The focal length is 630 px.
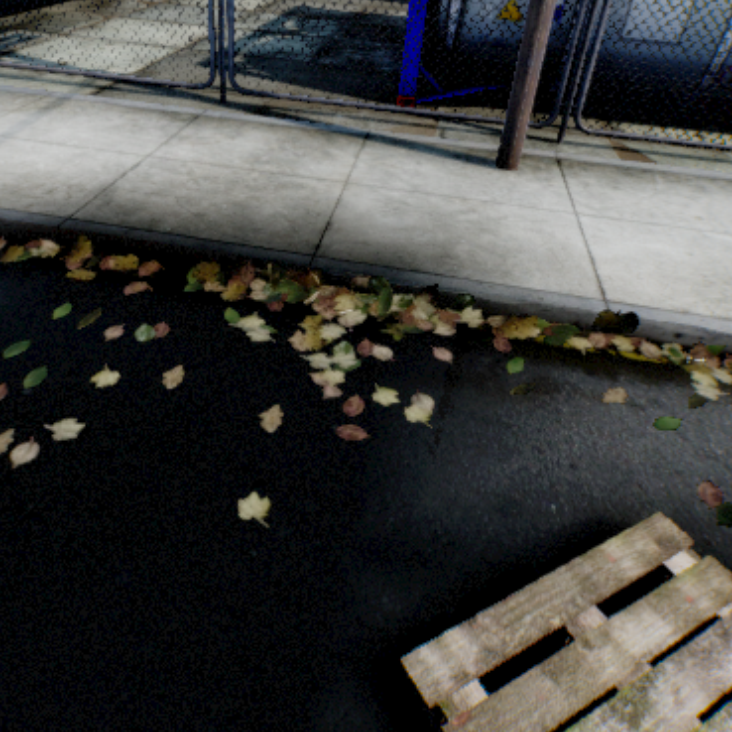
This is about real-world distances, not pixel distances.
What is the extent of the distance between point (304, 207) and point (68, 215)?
5.83ft

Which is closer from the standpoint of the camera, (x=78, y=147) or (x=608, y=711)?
(x=608, y=711)

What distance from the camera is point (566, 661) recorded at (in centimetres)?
240

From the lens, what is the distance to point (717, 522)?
314cm

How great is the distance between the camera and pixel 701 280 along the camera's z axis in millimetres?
4531

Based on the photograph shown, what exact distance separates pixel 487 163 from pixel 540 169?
50 cm

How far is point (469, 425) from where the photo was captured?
11.4ft

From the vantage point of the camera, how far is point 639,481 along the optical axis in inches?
130

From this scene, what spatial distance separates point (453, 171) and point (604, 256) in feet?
5.65

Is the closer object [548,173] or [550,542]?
[550,542]

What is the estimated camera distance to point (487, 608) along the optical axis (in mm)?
2701

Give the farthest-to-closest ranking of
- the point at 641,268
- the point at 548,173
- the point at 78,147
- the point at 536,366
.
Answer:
the point at 548,173, the point at 78,147, the point at 641,268, the point at 536,366

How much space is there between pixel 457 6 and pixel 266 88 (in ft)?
8.10

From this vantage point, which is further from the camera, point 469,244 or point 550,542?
point 469,244

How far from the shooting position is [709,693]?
93.9 inches

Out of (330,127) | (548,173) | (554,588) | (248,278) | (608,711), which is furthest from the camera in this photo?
(330,127)

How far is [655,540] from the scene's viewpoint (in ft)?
9.29

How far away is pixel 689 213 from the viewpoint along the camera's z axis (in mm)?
5447

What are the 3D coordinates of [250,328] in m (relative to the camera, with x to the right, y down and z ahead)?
(-0.72, -0.26, 3.89)

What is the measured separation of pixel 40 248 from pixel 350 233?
2239 millimetres

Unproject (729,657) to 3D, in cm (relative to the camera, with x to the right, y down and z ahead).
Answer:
(123, 97, 249)

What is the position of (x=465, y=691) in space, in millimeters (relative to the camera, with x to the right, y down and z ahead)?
(309, 1027, 2305)

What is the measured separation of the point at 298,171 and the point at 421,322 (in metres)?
2.17
